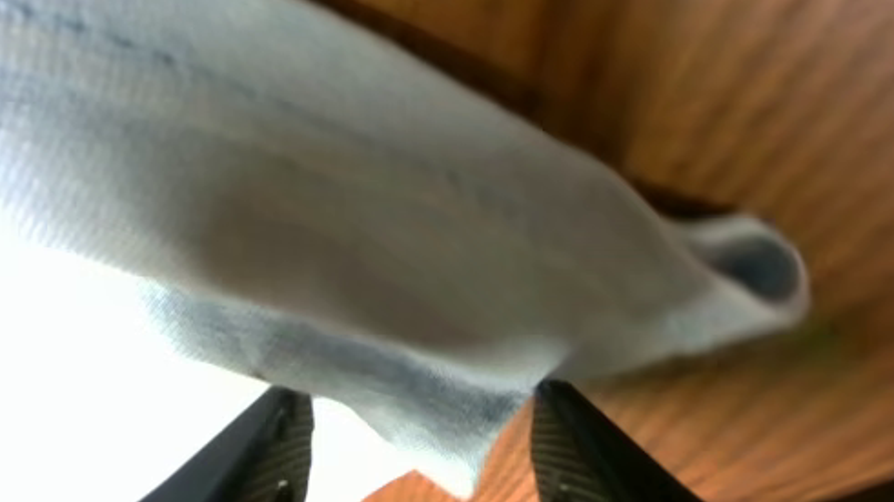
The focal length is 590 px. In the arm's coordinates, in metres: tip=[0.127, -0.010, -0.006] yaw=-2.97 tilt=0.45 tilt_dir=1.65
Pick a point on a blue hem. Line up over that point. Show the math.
Blue hem: at (390, 270)
Spot straight below the gripper: (420, 401)
Offset right in the picture ≈ -0.003 m
Offset up in the picture ≈ 0.036 m
Picture right, in the arm's axes = (cos(yaw), sin(yaw)) = (cos(-2.97), sin(-2.97)) = (-0.985, -0.171)
Picture up, in the arm's axes = (-sin(yaw), cos(yaw)) = (0.171, -0.985)
Move = offset right · picture right + offset up · picture up = -0.003 · (-0.985, -0.171) + 0.036 · (0.171, -0.985) = (0.009, -0.035) m
Target = tip + move = (0.127, -0.010) + (0.009, -0.035) = (0.136, -0.045) m
Length of the move = √(0.009² + (-0.035)²) = 0.036 m
Lined up before the move (within 0.02 m)? 0.036 ≥ 0.02, so no
